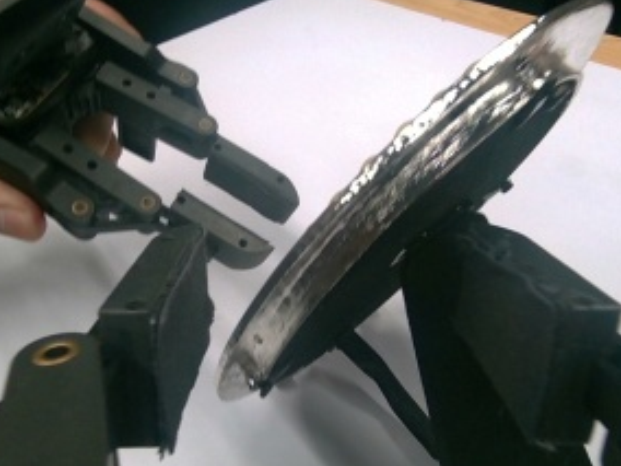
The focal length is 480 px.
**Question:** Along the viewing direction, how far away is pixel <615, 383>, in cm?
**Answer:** It's roughly 6.7 cm from the lens.

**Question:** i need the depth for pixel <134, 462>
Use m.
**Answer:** Close to 0.200 m.

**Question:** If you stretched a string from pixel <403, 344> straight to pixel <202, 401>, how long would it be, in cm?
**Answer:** roughly 9.8 cm

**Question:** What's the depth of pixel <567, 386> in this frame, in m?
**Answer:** Close to 0.071 m.

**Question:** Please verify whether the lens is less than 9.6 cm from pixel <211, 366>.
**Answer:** nope

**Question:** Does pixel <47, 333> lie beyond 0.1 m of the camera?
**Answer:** yep

